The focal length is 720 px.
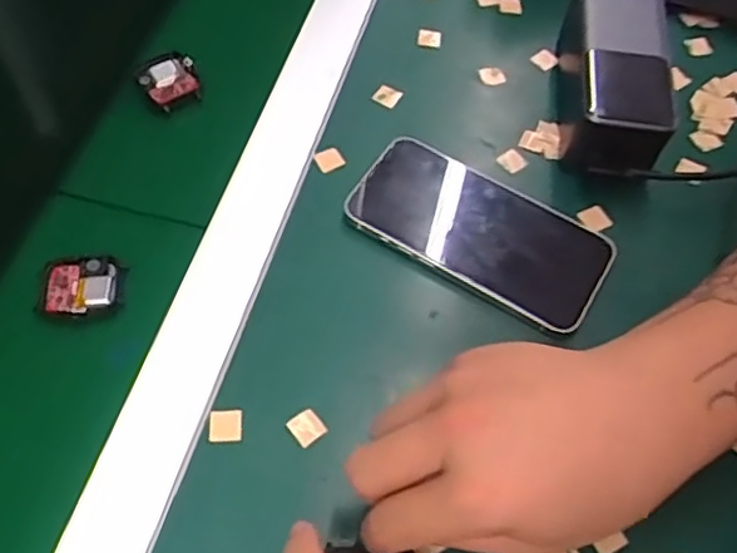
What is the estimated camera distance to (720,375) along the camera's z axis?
29.2 cm

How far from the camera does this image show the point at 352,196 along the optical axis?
417 mm

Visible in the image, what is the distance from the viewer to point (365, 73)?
0.484 meters

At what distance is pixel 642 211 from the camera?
1.458ft

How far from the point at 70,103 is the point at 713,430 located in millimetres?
873

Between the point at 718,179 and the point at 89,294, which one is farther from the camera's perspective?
the point at 718,179

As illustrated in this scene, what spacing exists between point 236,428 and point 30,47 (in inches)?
27.50

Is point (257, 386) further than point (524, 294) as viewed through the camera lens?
Yes

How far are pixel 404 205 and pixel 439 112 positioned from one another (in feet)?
0.296

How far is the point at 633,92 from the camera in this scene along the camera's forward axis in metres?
0.420

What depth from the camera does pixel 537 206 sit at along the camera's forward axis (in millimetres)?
430

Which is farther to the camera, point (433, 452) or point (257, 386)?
point (257, 386)

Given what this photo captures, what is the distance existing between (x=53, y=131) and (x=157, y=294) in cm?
67.0

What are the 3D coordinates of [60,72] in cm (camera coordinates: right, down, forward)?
(-38.4, -25.5, 88.6)

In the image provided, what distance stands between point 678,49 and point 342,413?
34.9 cm

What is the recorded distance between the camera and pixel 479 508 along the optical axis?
9.98 inches

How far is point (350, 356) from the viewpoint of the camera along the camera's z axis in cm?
45.2

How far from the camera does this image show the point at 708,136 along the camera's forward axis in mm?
479

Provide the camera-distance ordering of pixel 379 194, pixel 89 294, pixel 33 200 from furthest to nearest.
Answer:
pixel 33 200 > pixel 379 194 > pixel 89 294

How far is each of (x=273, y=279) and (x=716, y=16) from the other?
37.5 centimetres

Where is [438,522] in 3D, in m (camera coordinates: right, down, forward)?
(0.025, 0.088, 0.261)

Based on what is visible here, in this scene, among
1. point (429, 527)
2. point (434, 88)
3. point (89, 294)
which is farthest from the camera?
point (434, 88)

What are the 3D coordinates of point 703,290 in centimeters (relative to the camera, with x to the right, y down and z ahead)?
(15.0, 0.6, 33.1)
